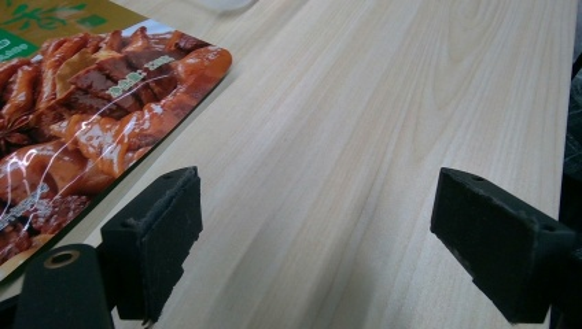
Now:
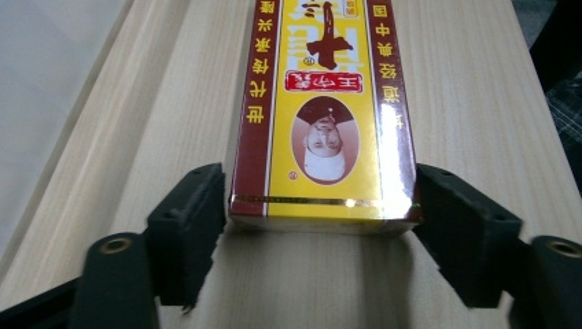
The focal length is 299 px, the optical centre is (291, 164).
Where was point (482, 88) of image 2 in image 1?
[536, 22]
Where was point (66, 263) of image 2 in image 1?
[274, 15]
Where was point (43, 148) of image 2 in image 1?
out of view
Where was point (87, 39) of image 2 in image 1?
out of view
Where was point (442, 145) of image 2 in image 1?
[494, 38]
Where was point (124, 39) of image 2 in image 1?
out of view
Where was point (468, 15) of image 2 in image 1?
out of view
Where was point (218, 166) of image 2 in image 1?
on the gripper
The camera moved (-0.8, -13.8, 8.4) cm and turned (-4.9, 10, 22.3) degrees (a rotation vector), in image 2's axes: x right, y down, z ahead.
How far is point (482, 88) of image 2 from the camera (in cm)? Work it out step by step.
In image 1: (536, 22)
Lens distortion: small
Without the rotation = (536, 22) rotated by (4.9, -10, -22.3) degrees = (400, -64)
Parallax in y = -64 - 88 = -152 px
Pixels from centre = -64 - 164 = -228 px
Depth = (focal length · move down - pixels from centre · move ahead) / parallax = (299 · (-13.8) - (-228) · 8.4) / (-152) = (-4126.2 - (-1915.2)) / (-152) = -2211 / (-152) = 14.5 cm
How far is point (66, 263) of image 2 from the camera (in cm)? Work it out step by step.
In image 1: (274, 15)
Lens distortion: small
Without the rotation = (274, 15) rotated by (4.9, -10, -22.3) degrees = (153, 5)
Parallax in y = 5 - 263 = -258 px
Pixels from centre = 5 - 164 = -159 px
Depth = (focal length · move down - pixels from centre · move ahead) / parallax = (299 · (-13.8) - (-159) · 8.4) / (-258) = (-4126.2 - (-1335.6)) / (-258) = -2790.6 / (-258) = 10.8 cm
